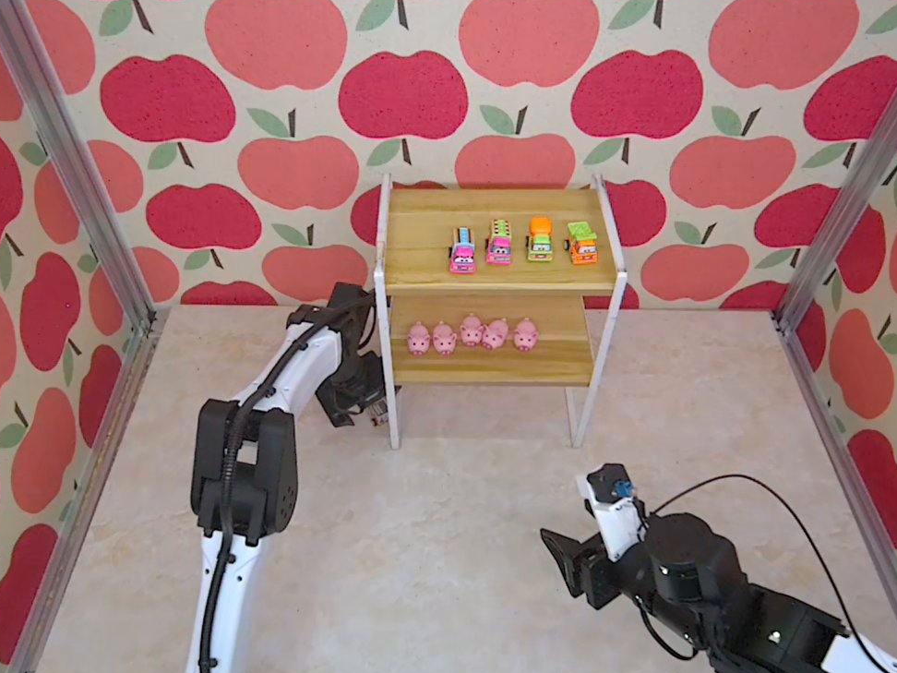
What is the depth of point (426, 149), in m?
1.040
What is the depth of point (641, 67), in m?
0.936
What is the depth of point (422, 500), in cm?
99.6
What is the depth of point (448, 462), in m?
1.041
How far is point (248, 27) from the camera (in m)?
0.896
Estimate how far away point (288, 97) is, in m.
0.970
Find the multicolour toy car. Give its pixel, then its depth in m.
(581, 243), 0.812 m
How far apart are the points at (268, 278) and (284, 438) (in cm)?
63.7
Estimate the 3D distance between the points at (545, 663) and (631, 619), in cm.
12.9
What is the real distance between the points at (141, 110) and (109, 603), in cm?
68.9
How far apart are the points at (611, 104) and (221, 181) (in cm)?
60.5
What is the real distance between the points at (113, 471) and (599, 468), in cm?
75.6
